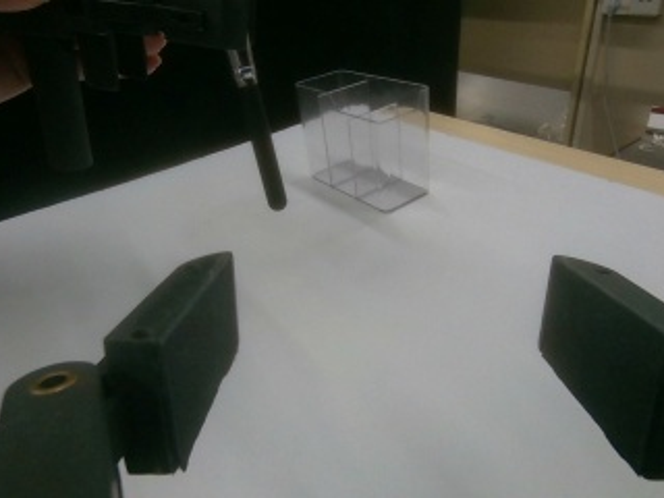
* **3D dist the spot at column 171, row 63 to the organizer near column 362, row 137:** 73.5 centimeters
* **camera-to-black handle near column 260, row 142 distance:** 25.9 centimeters
* **the organizer near column 362, row 137 vs the spot at column 615, row 395 closest:** the spot at column 615, row 395
* **farther item, the spot at column 160, row 357 vs the spot at column 171, row 63:** the spot at column 171, row 63
* **the spot at column 393, row 48-the spot at column 117, row 148 closer to camera:** the spot at column 117, row 148
* **farther from lens, the spot at column 526, row 202 or the spot at column 189, row 61:** the spot at column 189, row 61
